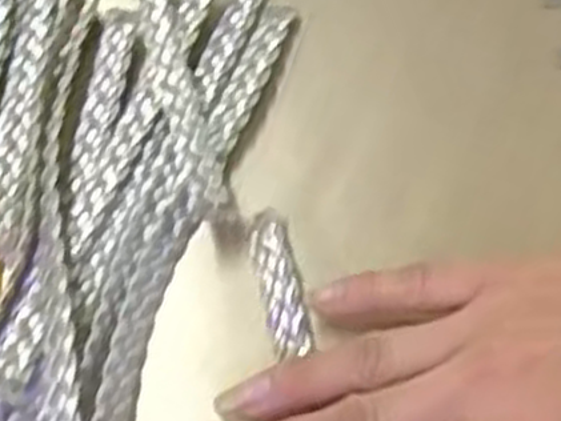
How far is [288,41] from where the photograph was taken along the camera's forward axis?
39.1 cm

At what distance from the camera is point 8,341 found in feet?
1.10

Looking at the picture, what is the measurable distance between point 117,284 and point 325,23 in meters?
0.13

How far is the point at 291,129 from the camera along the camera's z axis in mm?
379

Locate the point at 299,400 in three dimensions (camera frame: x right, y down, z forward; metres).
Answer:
(0.005, 0.056, 0.324)

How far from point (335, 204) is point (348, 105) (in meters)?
0.04

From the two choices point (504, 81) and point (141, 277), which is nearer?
point (141, 277)

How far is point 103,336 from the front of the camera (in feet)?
1.11

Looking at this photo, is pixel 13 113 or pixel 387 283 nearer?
pixel 387 283

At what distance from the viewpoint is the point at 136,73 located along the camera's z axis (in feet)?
1.24

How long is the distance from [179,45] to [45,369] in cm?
12.5

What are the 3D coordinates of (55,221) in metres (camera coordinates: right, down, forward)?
(-0.074, 0.004, 0.349)

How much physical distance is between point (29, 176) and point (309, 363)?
11.6 centimetres

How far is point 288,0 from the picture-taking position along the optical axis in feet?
1.31

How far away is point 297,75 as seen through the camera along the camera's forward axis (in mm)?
387

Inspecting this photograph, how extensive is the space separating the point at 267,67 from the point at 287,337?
0.10m

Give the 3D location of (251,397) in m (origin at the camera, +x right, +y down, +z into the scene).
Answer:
(-0.009, 0.057, 0.329)

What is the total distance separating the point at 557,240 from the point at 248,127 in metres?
0.11

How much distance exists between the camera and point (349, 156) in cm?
37.5

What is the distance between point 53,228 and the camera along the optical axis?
34.8 cm
